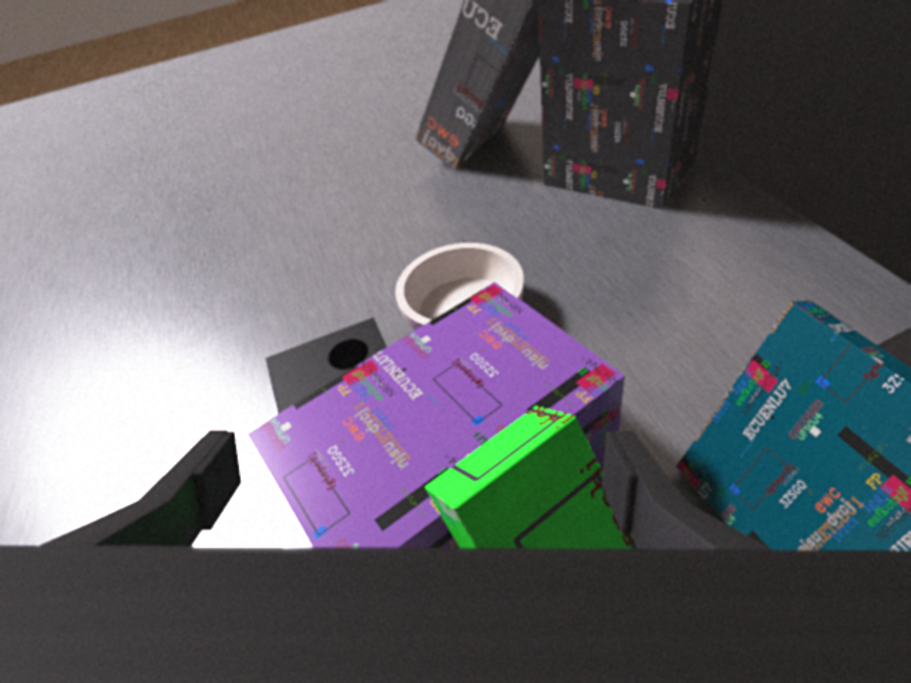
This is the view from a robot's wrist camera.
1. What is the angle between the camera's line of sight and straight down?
Approximately 44°.
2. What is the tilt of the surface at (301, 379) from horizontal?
Approximately 0°.
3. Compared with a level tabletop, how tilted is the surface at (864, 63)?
Approximately 90°.
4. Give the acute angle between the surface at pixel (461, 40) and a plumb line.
Approximately 0°.
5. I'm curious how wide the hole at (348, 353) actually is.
Approximately 2 cm.
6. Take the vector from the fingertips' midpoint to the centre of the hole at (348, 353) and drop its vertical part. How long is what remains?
Approximately 14 cm.
